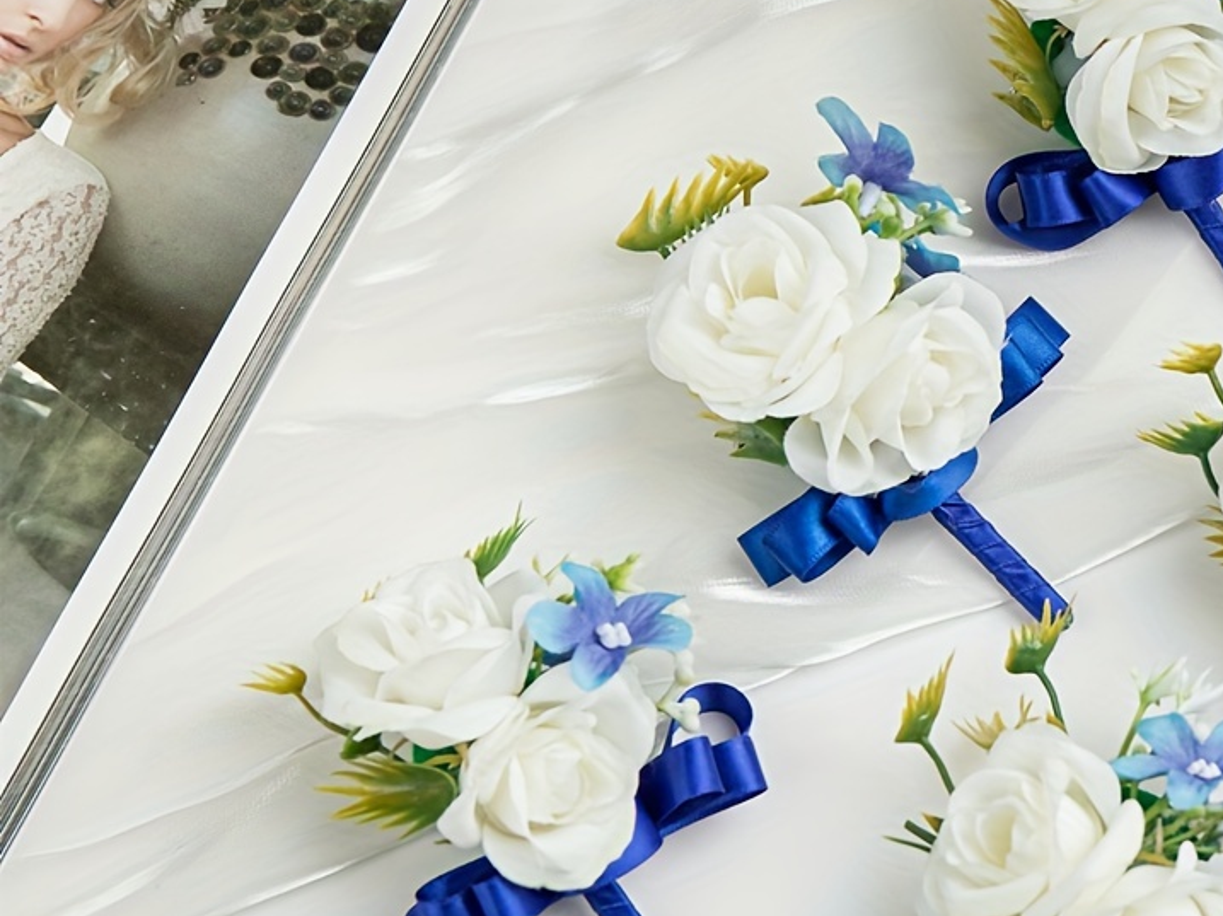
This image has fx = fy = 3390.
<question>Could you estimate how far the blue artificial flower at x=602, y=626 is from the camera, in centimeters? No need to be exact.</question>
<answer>Roughly 66cm from the viewpoint.</answer>
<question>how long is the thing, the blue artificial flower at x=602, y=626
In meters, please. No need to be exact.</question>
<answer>0.03m end to end.</answer>
